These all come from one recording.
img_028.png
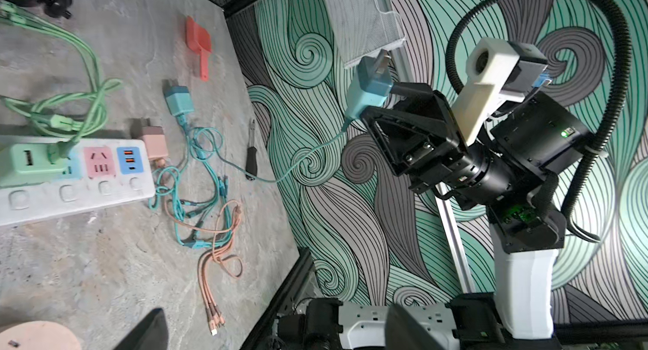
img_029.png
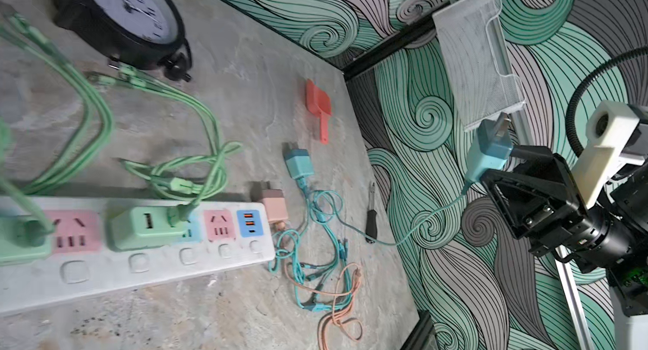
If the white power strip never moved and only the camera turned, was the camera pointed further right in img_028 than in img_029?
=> Yes
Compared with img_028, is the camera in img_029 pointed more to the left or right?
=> Left
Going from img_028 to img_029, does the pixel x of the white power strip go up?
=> Yes
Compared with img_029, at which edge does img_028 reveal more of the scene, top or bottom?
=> Bottom
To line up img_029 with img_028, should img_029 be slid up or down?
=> Up
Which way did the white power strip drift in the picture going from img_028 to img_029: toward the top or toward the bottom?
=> Toward the bottom
